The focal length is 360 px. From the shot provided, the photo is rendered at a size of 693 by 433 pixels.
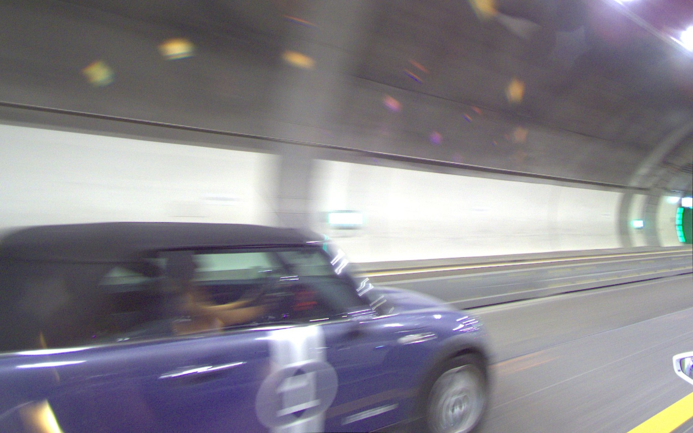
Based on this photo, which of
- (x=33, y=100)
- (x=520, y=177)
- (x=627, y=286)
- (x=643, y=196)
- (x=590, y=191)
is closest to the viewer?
(x=33, y=100)

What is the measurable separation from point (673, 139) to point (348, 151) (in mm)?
18870

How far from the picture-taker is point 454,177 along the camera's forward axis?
1310cm

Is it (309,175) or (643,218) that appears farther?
(643,218)

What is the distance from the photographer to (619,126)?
51.9 feet

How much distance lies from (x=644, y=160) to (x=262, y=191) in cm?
2057

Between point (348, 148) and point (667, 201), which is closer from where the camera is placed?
point (348, 148)

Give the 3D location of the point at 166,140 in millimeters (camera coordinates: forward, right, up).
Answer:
(8236, -4222, 1746)

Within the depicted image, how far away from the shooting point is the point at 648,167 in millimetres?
19687

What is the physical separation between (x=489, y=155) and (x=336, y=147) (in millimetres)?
6586

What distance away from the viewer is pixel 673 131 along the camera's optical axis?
59.1ft

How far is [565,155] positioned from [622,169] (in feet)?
18.5

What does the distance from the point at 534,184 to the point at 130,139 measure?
49.5 feet

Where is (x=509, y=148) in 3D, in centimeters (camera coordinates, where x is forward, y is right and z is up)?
(1381, 621, 264)

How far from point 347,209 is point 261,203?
272 cm

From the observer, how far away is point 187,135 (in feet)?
27.4

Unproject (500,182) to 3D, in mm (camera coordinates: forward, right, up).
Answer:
(14396, 6128, 1431)

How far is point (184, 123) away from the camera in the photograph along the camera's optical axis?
8243mm

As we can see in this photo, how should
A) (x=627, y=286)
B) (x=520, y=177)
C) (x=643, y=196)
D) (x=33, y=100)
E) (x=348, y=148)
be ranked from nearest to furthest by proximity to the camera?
(x=33, y=100)
(x=627, y=286)
(x=348, y=148)
(x=520, y=177)
(x=643, y=196)

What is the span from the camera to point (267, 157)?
373 inches

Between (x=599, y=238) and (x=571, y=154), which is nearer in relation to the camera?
(x=571, y=154)

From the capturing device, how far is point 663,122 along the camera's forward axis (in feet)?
55.3

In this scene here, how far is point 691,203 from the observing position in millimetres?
24840
